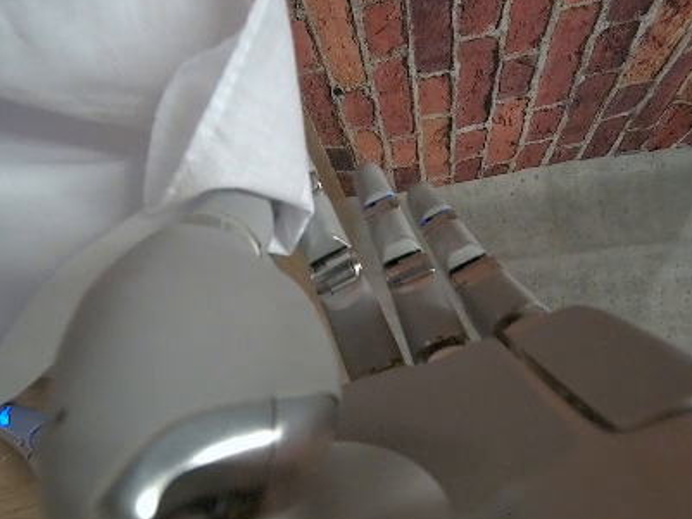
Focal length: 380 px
The range from the camera to the surface at (x=473, y=145) is 0.840 m.
The camera depth at the surface at (x=663, y=6) is 0.588 m.
Of the surface at (x=371, y=69) and the surface at (x=494, y=237), the camera is farther from the surface at (x=494, y=237).
The surface at (x=663, y=6) lies at a distance from the surface at (x=494, y=237) of about 0.507 m.
